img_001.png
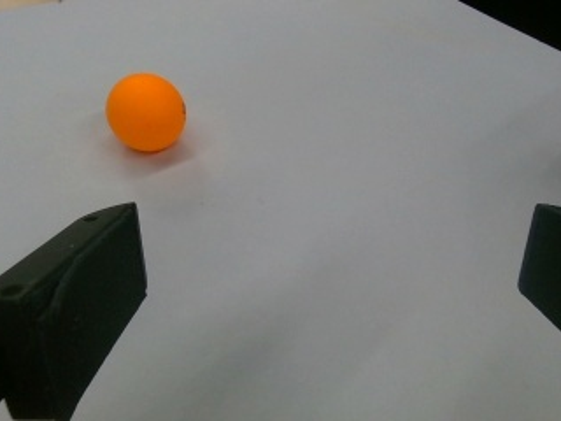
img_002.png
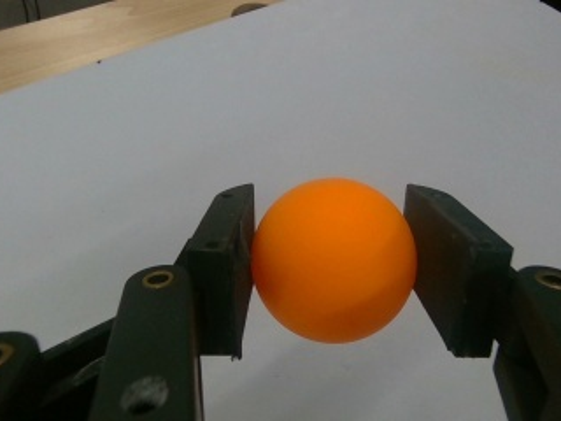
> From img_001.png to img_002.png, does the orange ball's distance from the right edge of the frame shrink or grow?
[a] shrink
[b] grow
a
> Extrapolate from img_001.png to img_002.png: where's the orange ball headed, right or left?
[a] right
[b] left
a
